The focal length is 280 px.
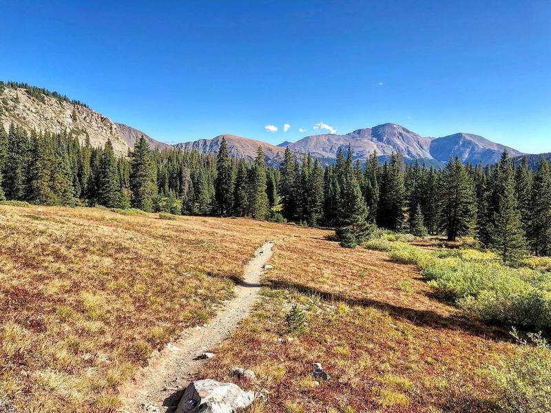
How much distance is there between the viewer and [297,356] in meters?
9.86

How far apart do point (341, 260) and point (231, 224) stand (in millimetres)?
32039

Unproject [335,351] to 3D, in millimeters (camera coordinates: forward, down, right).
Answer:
(10734, 5606, 2330)

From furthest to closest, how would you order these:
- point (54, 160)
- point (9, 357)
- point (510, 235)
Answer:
point (54, 160) > point (510, 235) > point (9, 357)

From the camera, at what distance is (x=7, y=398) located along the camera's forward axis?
527 cm

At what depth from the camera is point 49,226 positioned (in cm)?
1891

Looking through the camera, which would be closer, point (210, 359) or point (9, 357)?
point (9, 357)

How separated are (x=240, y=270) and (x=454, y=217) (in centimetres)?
6366

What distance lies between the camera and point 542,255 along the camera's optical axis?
58.4m

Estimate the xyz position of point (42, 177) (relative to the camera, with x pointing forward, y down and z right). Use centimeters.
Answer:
(6334, -668, -5320)

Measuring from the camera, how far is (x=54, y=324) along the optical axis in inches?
331

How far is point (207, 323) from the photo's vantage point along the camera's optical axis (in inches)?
479

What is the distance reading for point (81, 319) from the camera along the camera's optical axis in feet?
30.1

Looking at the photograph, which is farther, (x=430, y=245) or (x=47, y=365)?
(x=430, y=245)

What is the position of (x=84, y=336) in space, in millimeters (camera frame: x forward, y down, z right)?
(8344, 3923, -5745)

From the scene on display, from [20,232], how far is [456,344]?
23951 mm

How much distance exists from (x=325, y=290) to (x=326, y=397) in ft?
36.9

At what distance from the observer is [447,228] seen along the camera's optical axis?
70062 mm

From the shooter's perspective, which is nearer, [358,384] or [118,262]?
[358,384]

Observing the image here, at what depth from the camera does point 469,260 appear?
36188 millimetres

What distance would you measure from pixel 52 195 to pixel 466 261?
8083cm

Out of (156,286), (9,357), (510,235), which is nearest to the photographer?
(9,357)

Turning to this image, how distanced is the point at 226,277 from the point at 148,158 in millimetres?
58871
